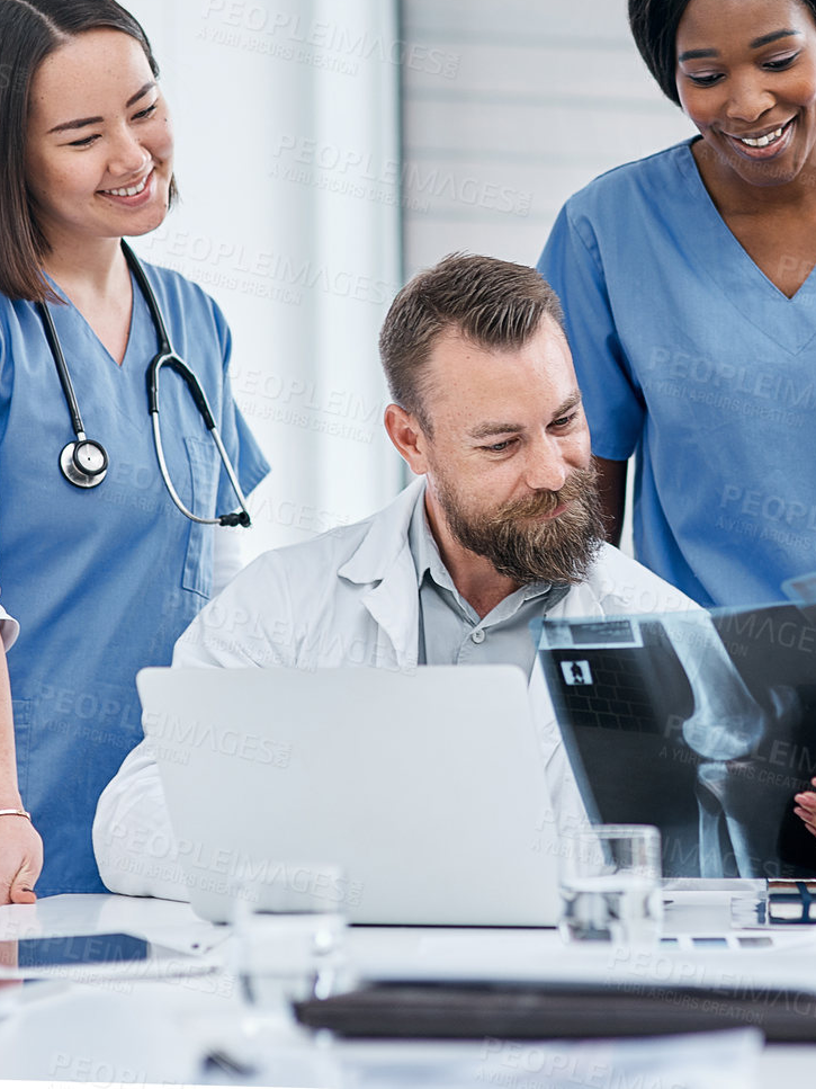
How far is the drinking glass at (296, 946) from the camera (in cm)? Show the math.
Opposite edges: (285, 862), (285, 1013)
Actual span ≈ 9.3 cm
Apparent span = 1013 - 862 = 151 px
Focal length ≈ 4230 px
Distance = focal length · actual span / apparent span = 4230 · 9.3 / 151 = 260.5 cm
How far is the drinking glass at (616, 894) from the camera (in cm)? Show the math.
Opposite edges: (612, 824), (612, 944)
Actual span ≈ 7.8 cm
Apparent span = 944 - 824 = 120 px
Distance = focal length · actual span / apparent span = 4230 · 7.8 / 120 = 274.9 cm
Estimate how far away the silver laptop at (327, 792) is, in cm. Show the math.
Opposite edges: (164, 794), (550, 797)
Actual span ≈ 25.2 cm
Apparent span = √((550 - 164)² + (797 - 794)²) = 386 px
Distance = focal length · actual span / apparent span = 4230 · 25.2 / 386 = 276.2 cm
